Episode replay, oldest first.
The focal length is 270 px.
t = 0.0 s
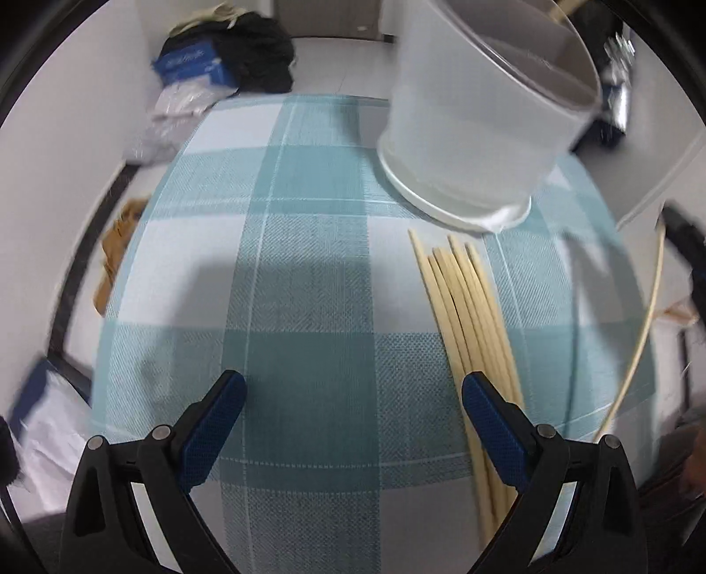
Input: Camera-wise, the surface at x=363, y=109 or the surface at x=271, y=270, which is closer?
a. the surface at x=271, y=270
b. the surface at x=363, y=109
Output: a
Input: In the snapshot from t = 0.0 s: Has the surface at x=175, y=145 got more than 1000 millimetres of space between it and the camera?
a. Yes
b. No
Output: b
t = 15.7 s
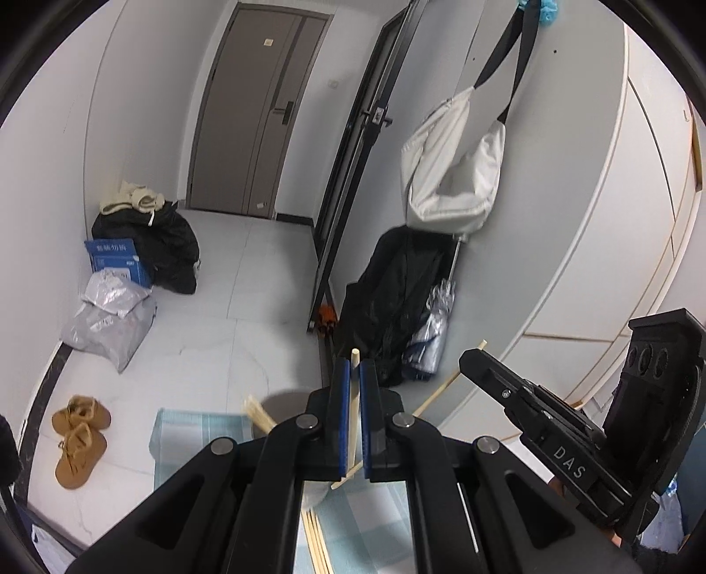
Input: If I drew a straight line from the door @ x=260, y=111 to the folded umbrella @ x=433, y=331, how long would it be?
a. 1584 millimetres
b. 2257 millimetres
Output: b
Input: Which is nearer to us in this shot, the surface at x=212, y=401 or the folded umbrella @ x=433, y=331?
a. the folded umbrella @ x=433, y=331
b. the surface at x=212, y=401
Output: a
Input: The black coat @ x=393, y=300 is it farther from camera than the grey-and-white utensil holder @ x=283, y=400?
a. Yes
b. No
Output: a
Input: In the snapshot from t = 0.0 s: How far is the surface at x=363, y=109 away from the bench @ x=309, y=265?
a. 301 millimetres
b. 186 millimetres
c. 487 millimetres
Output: b
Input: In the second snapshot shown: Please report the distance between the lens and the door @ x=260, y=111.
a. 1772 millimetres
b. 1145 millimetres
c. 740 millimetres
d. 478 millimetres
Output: a
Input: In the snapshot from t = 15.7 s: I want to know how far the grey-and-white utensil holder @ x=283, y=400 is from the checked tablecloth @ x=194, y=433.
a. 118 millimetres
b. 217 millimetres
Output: b
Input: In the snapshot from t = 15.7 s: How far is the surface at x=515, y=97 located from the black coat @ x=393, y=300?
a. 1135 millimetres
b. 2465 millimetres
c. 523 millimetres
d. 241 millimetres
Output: c
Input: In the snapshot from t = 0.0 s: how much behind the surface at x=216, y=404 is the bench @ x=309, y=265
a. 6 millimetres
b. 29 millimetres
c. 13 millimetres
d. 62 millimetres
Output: d
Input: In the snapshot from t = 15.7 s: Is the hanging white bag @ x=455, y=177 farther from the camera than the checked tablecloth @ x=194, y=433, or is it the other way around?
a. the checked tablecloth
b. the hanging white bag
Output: b
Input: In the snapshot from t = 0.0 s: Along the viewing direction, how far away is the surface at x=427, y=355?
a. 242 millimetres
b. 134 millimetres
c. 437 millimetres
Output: b
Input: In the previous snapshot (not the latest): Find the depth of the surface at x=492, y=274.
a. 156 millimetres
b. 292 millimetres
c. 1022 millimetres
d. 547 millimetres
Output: a
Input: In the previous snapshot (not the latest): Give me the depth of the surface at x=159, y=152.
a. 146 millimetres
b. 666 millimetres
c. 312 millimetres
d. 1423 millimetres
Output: b
